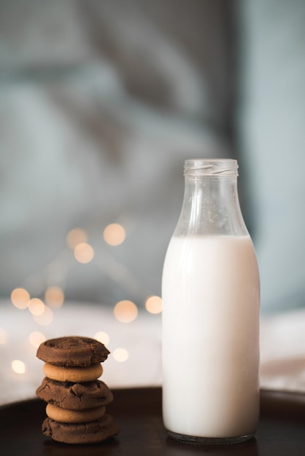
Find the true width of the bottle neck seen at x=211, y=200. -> 40 millimetres
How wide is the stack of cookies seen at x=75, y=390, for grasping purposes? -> 49 millimetres
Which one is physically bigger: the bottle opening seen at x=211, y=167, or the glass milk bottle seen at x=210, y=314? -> the glass milk bottle
